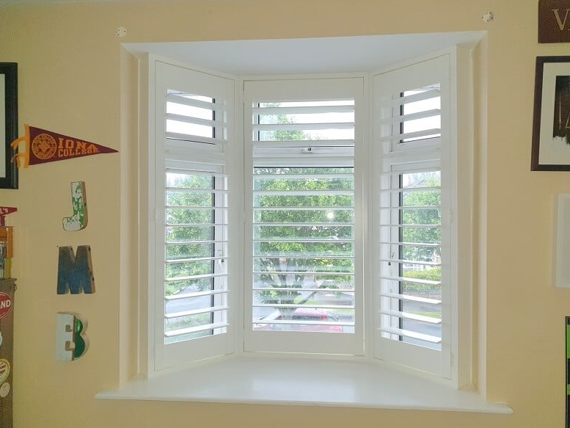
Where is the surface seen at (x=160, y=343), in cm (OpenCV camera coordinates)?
(-55, 57, 189)

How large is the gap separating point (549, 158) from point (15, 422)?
239 centimetres

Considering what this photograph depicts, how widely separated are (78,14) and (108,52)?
8.1 inches

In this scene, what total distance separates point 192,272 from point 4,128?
100 cm

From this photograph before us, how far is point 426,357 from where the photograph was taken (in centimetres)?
186

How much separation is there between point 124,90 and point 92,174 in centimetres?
38

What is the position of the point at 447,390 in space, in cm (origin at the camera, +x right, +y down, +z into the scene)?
(66, 72, 173)

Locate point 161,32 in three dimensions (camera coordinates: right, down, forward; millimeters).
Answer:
(-507, -746, 1760)

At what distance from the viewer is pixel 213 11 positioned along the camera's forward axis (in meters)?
1.75

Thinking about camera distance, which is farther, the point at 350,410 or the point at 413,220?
the point at 413,220

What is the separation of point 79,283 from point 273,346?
939 millimetres

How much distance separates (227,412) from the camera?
1700 millimetres

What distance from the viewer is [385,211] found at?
2032 millimetres

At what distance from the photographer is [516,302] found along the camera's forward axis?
1.63 meters

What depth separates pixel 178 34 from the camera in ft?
5.76

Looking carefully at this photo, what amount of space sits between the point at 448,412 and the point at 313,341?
69 centimetres

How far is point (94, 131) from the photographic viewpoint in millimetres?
1777

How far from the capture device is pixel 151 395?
170cm

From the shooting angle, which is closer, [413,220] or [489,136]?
[489,136]

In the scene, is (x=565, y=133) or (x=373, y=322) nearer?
(x=565, y=133)

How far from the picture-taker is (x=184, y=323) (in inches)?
79.2
